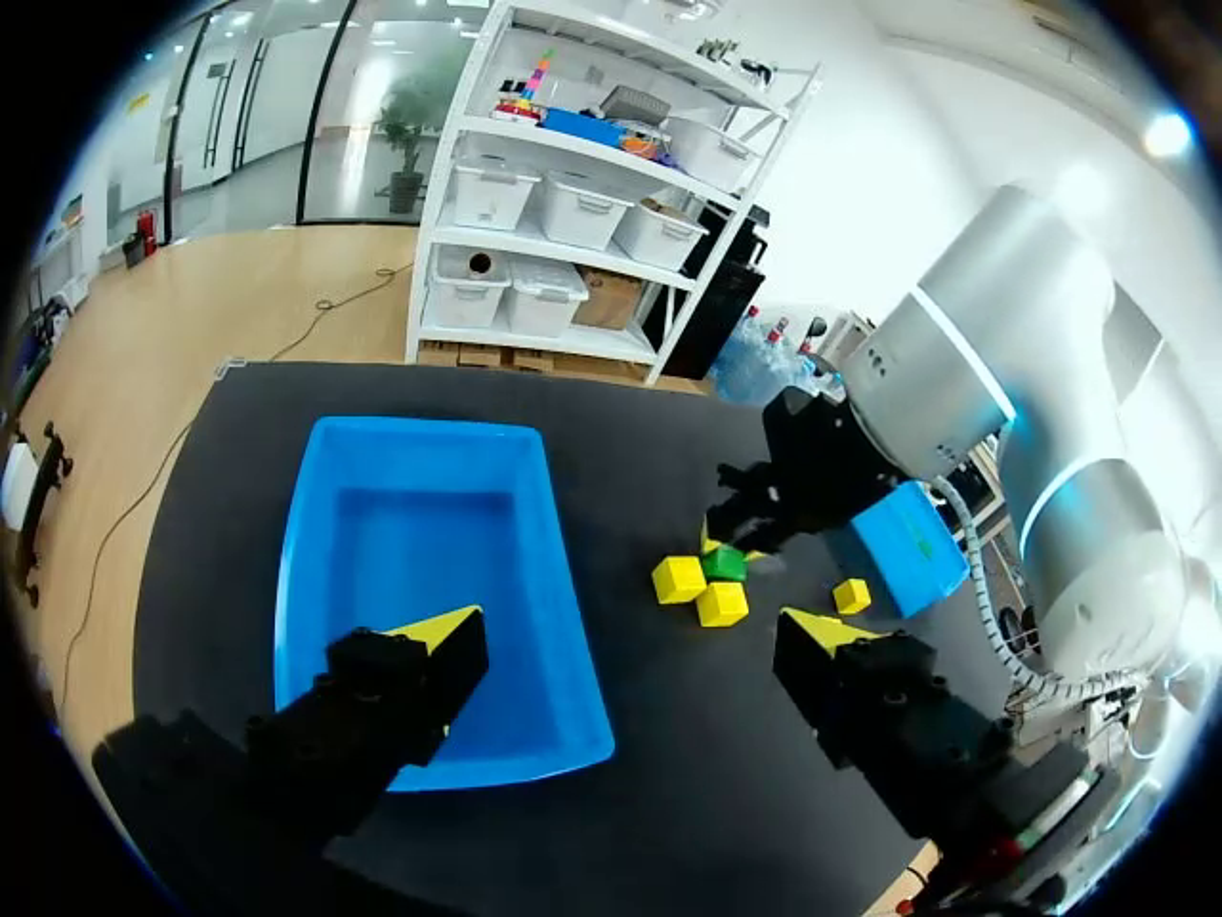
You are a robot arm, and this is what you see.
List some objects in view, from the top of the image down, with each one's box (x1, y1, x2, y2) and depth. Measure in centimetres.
- white storage shelf: [458, 115, 739, 208]; 103.9 cm
- clear plastic bin: [454, 155, 542, 231]; 102.6 cm
- clear plastic bin: [542, 172, 634, 250]; 116.3 cm
- clear plastic bin: [615, 199, 708, 271]; 130.8 cm
- white storage shelf: [432, 201, 695, 290]; 117.7 cm
- clear plastic bin: [426, 246, 510, 329]; 126.2 cm
- clear plastic bin: [506, 256, 590, 338]; 136.7 cm
- cardboard box: [573, 266, 642, 331]; 162.3 cm
- plastic water bottle: [710, 304, 762, 380]; 191.5 cm
- white storage shelf: [420, 308, 657, 365]; 175.9 cm
- cardboard box: [416, 342, 460, 367]; 141.9 cm
- cardboard box: [458, 344, 502, 369]; 147.8 cm
- blue plastic tray: [273, 416, 615, 791]; 26.6 cm
- blue box: [852, 481, 968, 619]; 41.4 cm
- green cube: [701, 544, 747, 583]; 34.2 cm
- yellow cube: [651, 556, 706, 604]; 31.3 cm
- yellow cube: [832, 579, 871, 615]; 38.5 cm
- yellow cube: [697, 581, 748, 627]; 31.0 cm

